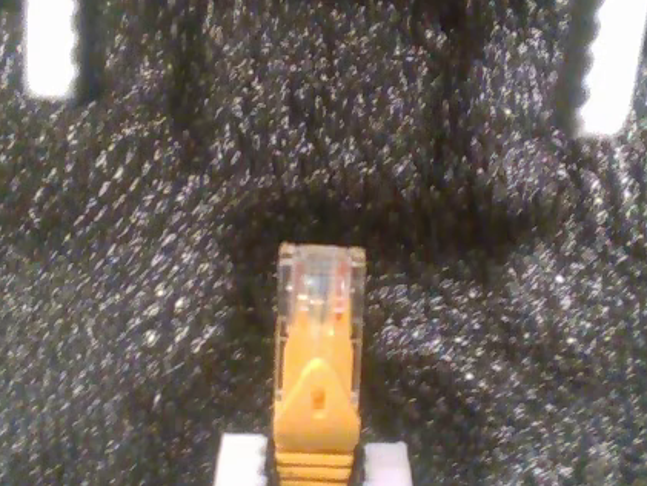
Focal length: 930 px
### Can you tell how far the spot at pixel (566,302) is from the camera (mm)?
384 millimeters

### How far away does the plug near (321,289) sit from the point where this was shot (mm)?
126 millimeters

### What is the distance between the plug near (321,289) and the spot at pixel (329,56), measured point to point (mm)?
287 millimeters

